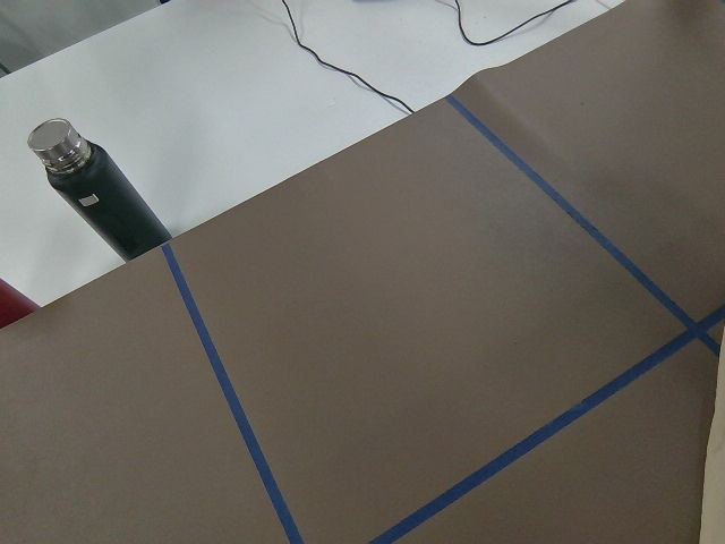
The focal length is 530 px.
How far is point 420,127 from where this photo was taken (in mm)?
662

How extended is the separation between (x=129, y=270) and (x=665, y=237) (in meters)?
0.583

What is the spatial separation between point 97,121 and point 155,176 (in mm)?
198

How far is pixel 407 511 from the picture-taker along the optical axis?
44.0 cm

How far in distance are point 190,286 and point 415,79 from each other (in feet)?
1.691

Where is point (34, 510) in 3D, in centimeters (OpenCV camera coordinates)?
(-30.3, 21.7, 48.2)

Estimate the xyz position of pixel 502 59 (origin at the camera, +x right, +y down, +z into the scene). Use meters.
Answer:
(0.228, -0.354, 0.863)

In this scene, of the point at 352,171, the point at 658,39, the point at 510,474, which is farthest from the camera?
the point at 658,39

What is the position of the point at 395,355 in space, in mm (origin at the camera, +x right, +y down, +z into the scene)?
(32, 78, 512)

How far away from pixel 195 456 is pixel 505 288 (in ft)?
1.115

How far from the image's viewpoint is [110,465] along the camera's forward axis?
495mm

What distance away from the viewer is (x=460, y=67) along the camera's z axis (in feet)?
2.840

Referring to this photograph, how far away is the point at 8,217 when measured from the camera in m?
0.843

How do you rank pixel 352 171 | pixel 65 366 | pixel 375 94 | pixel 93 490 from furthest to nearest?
pixel 375 94, pixel 352 171, pixel 65 366, pixel 93 490

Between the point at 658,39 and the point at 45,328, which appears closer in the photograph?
the point at 45,328

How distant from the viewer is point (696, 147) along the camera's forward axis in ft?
1.931

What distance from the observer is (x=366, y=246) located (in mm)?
582

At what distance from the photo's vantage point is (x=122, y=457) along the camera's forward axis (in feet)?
1.631

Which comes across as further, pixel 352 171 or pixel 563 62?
pixel 563 62

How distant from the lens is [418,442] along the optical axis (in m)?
0.468

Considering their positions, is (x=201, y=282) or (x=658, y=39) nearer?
(x=201, y=282)

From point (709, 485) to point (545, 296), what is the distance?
20.4 centimetres

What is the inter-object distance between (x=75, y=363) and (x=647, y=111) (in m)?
0.707
